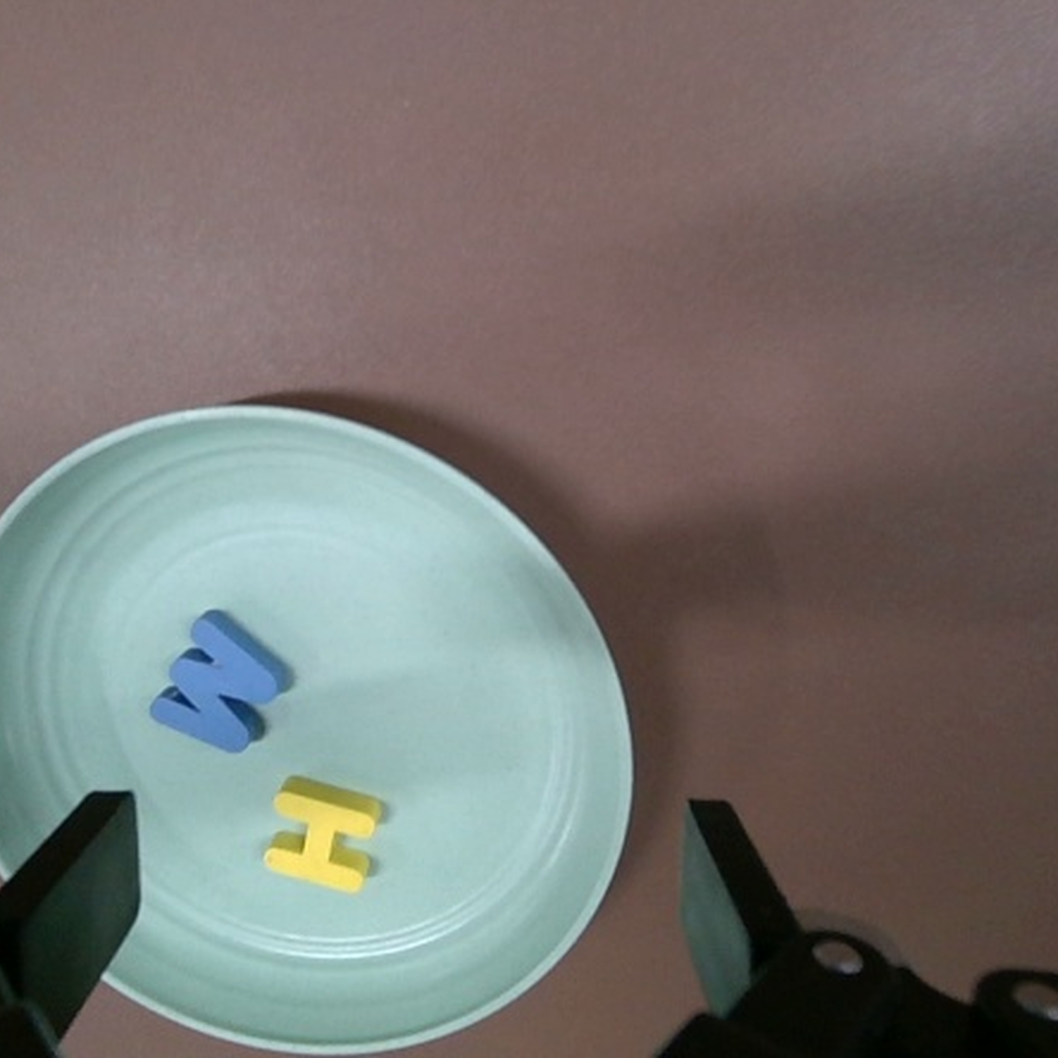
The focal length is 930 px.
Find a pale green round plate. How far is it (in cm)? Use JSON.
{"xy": [453, 694], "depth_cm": 26.9}
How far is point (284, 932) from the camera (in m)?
0.295
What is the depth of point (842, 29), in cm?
22.2
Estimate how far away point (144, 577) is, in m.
0.275
